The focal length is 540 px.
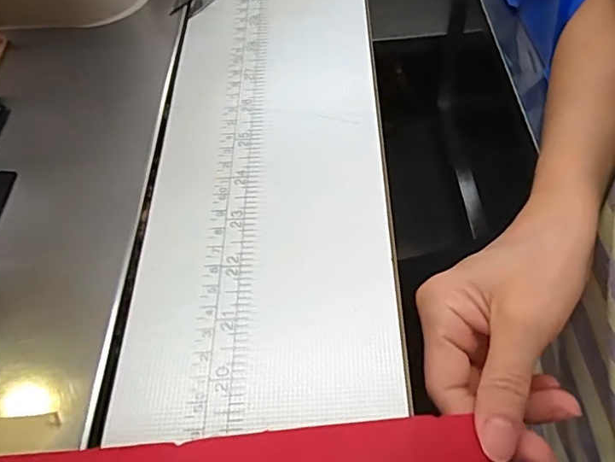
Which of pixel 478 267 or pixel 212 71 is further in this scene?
pixel 212 71

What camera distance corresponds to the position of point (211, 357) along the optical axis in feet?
0.782

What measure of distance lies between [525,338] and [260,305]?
0.114 metres

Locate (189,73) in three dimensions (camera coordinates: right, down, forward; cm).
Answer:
(-7.1, -9.6, 32.2)

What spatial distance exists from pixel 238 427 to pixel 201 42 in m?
0.229

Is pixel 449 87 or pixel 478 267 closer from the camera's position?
pixel 478 267

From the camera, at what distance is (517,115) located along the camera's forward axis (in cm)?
108.0

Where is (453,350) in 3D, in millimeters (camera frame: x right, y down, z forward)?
(63, 50, 232)

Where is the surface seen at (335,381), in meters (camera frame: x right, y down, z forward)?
(0.012, 0.061, 0.230)

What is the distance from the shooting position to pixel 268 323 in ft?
0.805

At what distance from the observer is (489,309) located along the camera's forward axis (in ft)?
0.756

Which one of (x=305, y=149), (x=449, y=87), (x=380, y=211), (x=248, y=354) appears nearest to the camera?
(x=248, y=354)

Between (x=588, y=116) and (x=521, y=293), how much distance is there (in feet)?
0.410

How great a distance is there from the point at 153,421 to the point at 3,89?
22.1 cm

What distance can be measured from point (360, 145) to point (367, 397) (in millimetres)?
132

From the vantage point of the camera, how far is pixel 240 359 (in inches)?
9.34

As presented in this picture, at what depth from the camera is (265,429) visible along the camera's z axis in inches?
8.70

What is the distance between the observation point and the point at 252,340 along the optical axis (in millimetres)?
242

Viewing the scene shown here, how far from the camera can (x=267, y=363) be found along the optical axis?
23.6 cm

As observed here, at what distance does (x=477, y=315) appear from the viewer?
0.758 ft

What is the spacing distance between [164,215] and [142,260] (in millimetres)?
24

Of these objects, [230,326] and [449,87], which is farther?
[449,87]

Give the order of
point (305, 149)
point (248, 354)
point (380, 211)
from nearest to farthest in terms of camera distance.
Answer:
1. point (248, 354)
2. point (380, 211)
3. point (305, 149)
